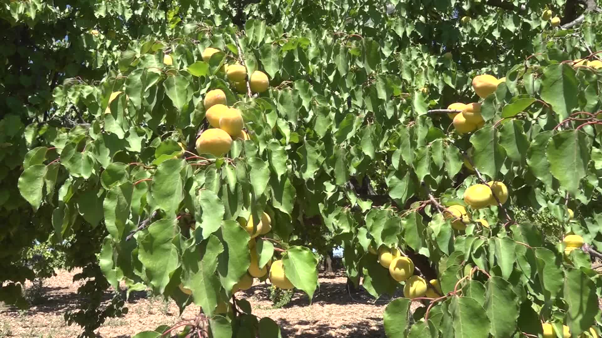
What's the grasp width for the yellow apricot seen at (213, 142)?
The width of the yellow apricot seen at (213, 142) is 4.5 centimeters.

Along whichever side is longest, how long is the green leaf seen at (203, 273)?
Judging from the image, the green leaf seen at (203, 273) is about 8.2 centimeters long.

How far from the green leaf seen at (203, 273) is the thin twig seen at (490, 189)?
In the real scene, the thin twig seen at (490, 189) and the green leaf seen at (203, 273) are separated by 50.6 centimeters, point to point.

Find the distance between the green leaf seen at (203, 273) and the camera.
The distance between the lens and the green leaf seen at (203, 273) is 73.9 centimeters.

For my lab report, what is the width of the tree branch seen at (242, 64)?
The width across the tree branch seen at (242, 64) works out to 0.6 centimeters.

